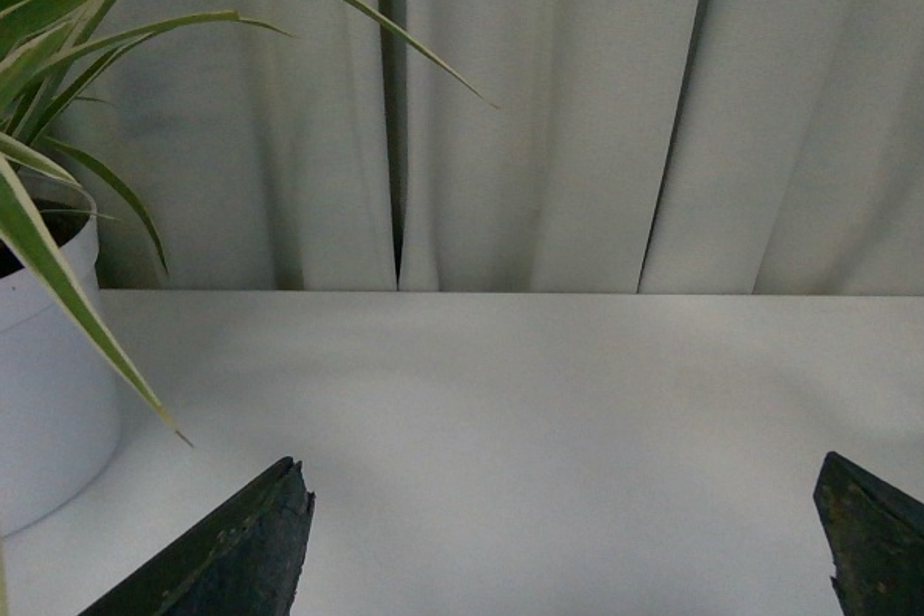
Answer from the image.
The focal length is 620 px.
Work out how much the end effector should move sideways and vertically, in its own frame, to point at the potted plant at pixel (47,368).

Left: 21.7 centimetres and down: 7.8 centimetres

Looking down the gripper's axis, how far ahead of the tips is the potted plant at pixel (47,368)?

16.5 centimetres

